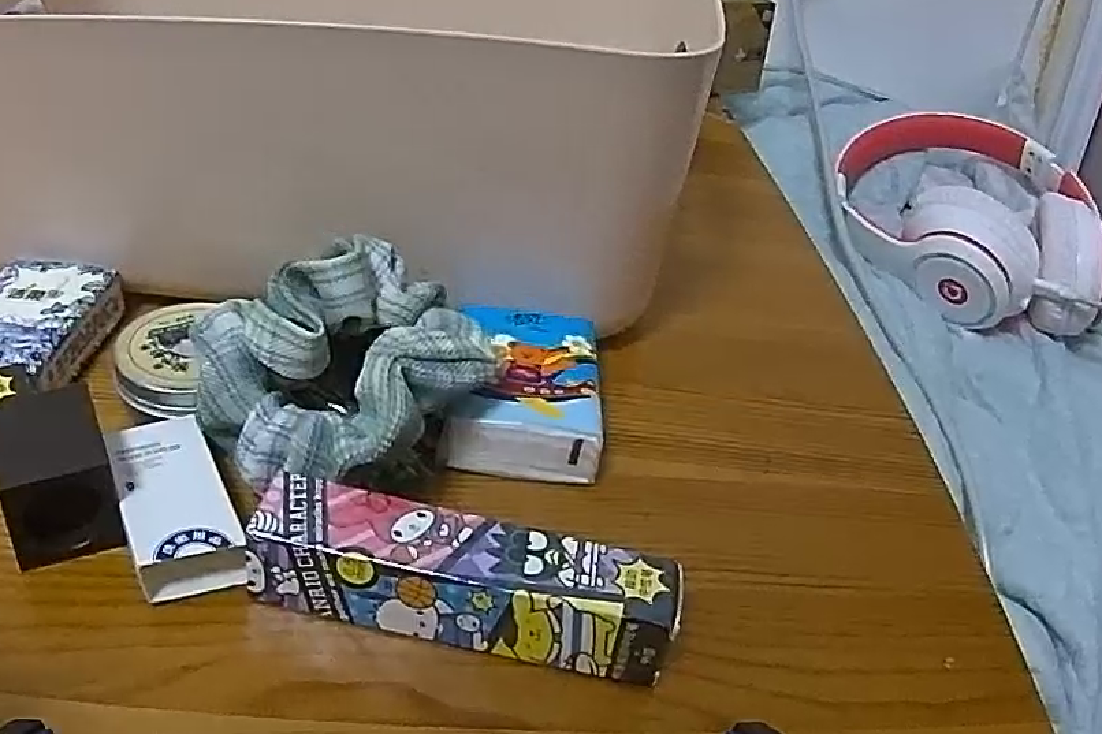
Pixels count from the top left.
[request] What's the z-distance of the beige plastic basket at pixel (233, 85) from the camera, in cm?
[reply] roughly 30.5 centimetres
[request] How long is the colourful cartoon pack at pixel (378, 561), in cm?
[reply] roughly 11.4 centimetres
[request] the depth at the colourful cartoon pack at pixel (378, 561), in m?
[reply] roughly 0.262 metres
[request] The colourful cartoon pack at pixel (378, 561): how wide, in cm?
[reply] roughly 3.5 centimetres
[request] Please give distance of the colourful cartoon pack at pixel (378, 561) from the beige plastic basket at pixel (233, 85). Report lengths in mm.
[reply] roughly 160 millimetres
